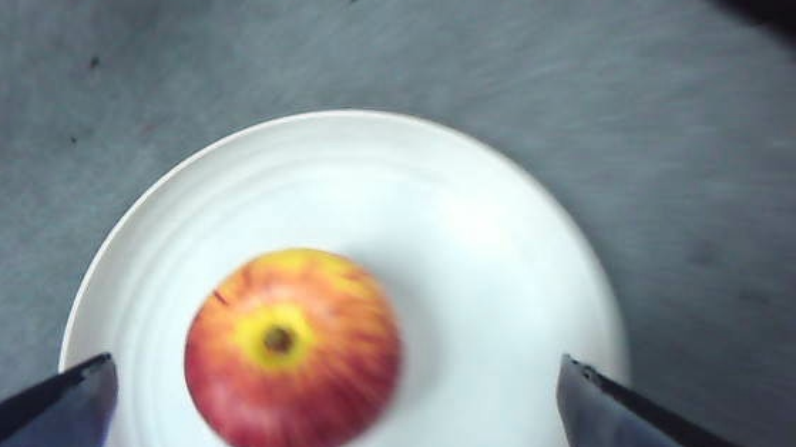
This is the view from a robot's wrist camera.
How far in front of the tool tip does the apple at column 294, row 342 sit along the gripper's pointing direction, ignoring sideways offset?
2.0 in from the fingertips.

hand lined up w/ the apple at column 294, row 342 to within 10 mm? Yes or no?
No

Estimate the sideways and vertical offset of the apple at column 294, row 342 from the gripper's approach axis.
It's 0.7 in left and 0.9 in down in the gripper's frame.

